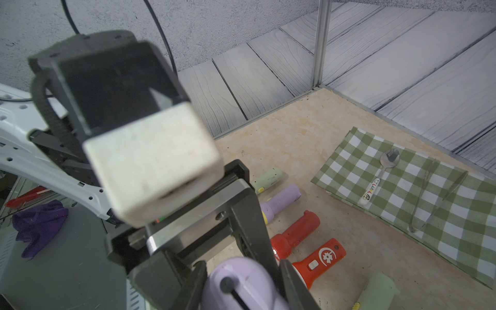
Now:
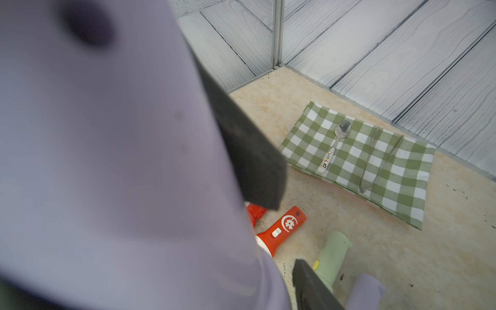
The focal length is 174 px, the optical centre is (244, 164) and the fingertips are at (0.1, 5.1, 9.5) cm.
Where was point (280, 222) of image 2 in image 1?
[318, 254]
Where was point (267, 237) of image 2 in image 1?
[303, 268]
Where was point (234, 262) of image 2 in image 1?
out of view
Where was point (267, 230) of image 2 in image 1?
[303, 260]
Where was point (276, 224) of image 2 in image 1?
[313, 255]
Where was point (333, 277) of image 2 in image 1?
out of view
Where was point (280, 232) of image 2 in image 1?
[317, 265]
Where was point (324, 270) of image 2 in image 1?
out of view
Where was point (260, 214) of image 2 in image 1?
[296, 242]
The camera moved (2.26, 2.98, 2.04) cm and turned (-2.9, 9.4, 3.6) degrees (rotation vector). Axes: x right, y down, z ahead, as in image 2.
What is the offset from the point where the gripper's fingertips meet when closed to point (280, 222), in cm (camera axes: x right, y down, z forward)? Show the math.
In image 1: (318, 254)
Lens distortion: small, but non-square pixels can throw off triangulation
Estimated depth ≈ 33.7 cm
Right of the camera ≈ 7.0 cm
Down from the camera ≈ 10.4 cm
From the fingertips = (right, down, depth) - fingertips = (7.0, 10.4, 33.7) - (0.1, 5.1, 9.5) = (6.9, 5.3, 24.2) cm
Between the fingers? no
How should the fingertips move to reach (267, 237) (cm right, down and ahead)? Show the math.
In image 1: (303, 268)
Lens distortion: small, but non-square pixels can throw off triangulation
Estimated depth ≈ 31.9 cm
Right of the camera ≈ 4.2 cm
Down from the camera ≈ 12.4 cm
From the fingertips = (right, down, depth) - fingertips = (4.2, 12.4, 31.9) - (0.1, 5.1, 9.5) = (4.1, 7.3, 22.4) cm
Between the fingers? no
